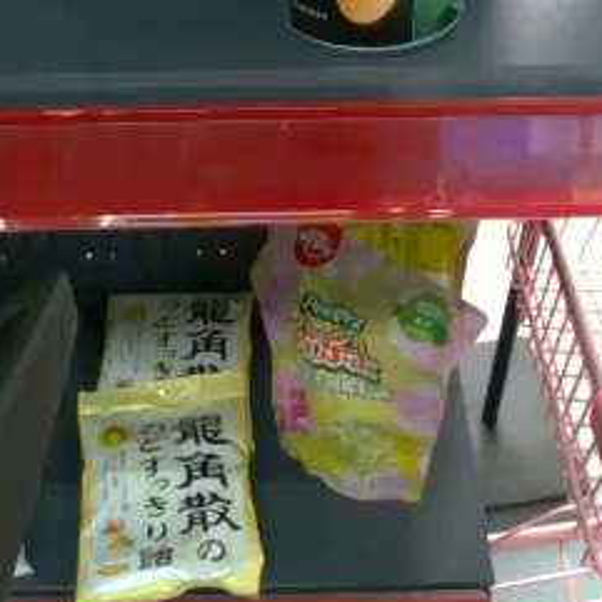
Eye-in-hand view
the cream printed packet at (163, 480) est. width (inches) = 4.8
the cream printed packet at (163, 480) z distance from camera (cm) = 60.7
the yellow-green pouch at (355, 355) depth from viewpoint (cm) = 54.0
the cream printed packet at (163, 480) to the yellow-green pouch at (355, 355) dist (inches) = 7.1
